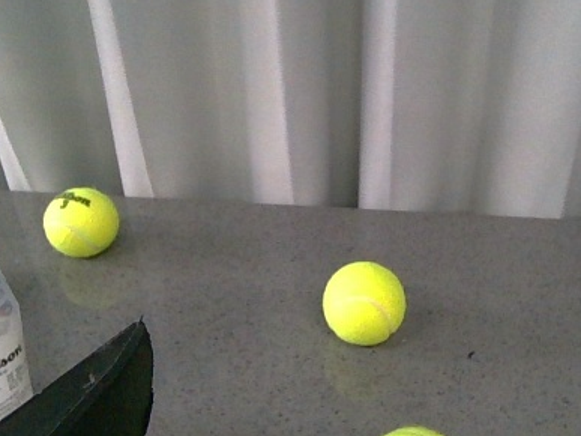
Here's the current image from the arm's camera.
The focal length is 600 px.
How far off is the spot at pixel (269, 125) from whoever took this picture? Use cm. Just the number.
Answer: 66.6
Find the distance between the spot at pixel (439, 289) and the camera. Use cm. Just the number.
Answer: 55.7
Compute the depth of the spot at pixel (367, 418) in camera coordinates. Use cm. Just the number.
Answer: 43.1
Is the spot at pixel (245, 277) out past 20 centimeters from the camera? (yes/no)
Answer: Yes
